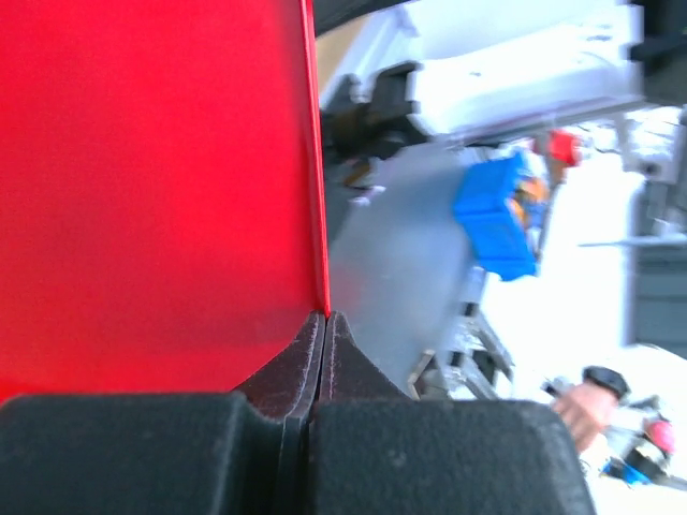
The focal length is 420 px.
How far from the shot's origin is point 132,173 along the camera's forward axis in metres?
0.141

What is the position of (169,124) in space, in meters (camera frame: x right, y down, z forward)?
(-0.058, -0.045, 0.138)

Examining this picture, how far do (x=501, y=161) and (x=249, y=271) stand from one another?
744mm

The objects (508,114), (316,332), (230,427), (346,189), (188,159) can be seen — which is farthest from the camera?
(346,189)

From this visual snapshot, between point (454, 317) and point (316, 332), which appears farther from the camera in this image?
point (454, 317)

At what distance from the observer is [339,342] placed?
0.106 m

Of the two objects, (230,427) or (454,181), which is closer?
(230,427)

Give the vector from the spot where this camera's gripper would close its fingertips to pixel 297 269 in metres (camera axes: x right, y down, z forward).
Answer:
(-0.011, -0.016, 0.001)

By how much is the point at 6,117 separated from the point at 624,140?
78.5 cm

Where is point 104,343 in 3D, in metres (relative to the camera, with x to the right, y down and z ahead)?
(-0.091, 0.031, 0.157)

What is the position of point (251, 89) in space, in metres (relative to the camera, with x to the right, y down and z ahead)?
(-0.031, -0.056, 0.136)

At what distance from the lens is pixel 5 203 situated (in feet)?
0.462

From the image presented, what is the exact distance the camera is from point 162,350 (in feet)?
0.518

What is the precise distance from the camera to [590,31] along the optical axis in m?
0.342

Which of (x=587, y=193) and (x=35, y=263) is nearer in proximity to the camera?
(x=35, y=263)

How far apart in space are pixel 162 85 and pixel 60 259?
0.233 ft

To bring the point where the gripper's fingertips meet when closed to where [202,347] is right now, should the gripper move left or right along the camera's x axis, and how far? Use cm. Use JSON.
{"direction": "left", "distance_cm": 4.8}

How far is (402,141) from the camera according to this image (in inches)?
18.16

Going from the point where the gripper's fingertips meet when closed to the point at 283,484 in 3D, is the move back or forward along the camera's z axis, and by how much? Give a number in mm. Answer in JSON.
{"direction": "back", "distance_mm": 88}

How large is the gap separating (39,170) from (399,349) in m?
0.580

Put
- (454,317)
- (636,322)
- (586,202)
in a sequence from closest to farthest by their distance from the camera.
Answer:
(454,317) → (636,322) → (586,202)

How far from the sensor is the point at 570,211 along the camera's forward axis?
1.789m

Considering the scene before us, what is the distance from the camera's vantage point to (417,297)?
0.706 metres

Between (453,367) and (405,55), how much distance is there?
1.800ft

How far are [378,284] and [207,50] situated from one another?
50.9 centimetres

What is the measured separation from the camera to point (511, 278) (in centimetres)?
87.0

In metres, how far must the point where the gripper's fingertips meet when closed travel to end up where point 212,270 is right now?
0.045
